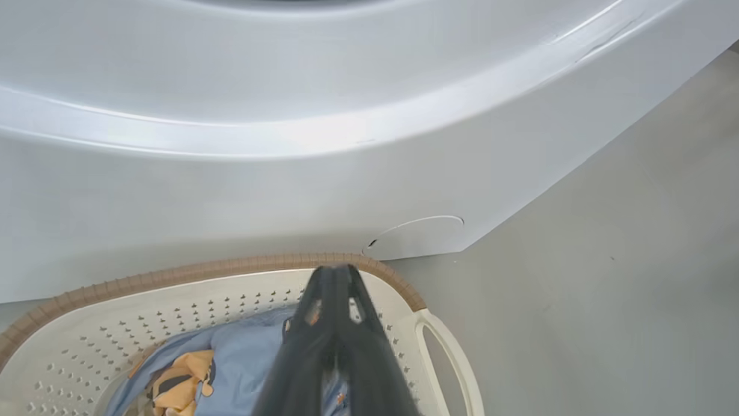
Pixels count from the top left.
As the crow flies, the spot at pixel (479, 334) to the basket at (206, 268) is 0.335 metres.
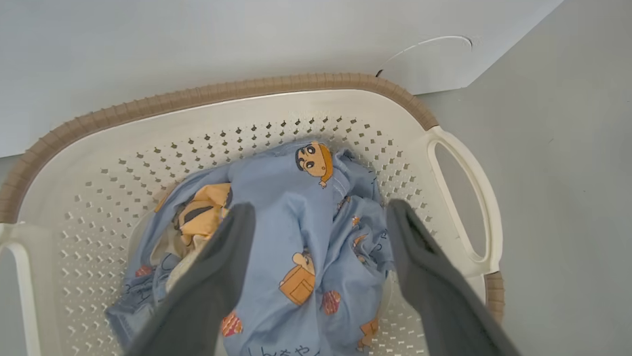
As the crow flies, the cream perforated basket at (101, 138) to the white washing machine at (168, 16) is 0.086 metres.
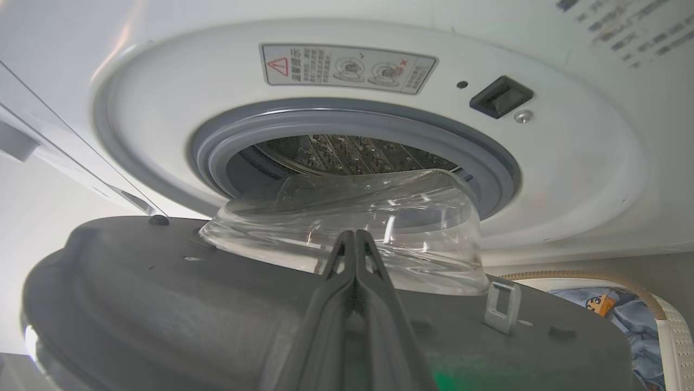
As the crow flies, the spot at pixel (552, 284) to the spot at pixel (631, 319) is 0.099 metres.
